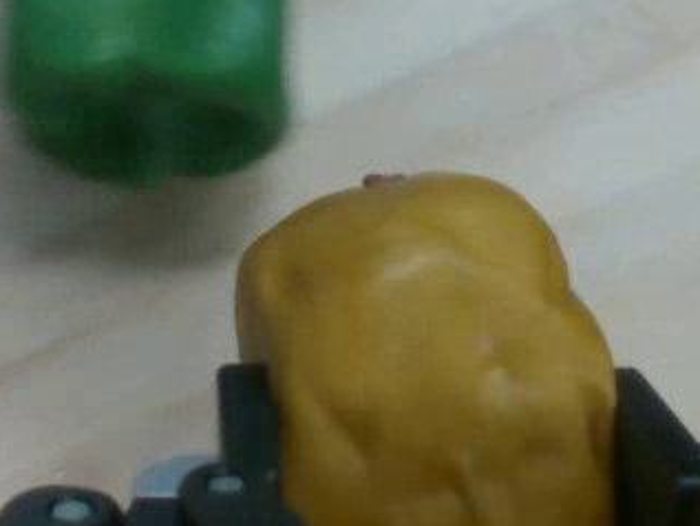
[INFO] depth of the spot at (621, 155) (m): 0.343
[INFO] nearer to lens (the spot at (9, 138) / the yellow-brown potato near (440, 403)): yellow-brown potato near (440, 403)
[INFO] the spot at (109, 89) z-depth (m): 0.269
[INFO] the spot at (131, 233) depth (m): 0.323
